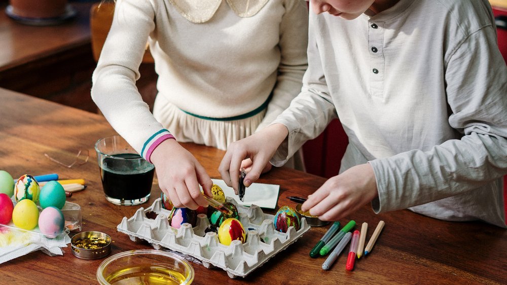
- To pick up the glass of dark dye, how wide is it across? (in metres) Tell me briefly.
- Looks like 0.08 m.
- Compare the real-world size of the glass of dark dye and the egg carton located at (210, 241). Which is larger? Tell me briefly.
- The egg carton, at its longest.
- Report the point-to-point distance between the glass bowl located at (144, 269) and the yellow marker located at (66, 182). (in metres) Tell me briefly.
- Close to 0.28 m.
- longest dimension the glass bowl
(in metres) Answer in a sentence.
- That's around 0.14 m.
- What's the depth to the glass of dark dye? (in metres) Answer in a sentence.
- It's roughly 1.35 m from the lens.
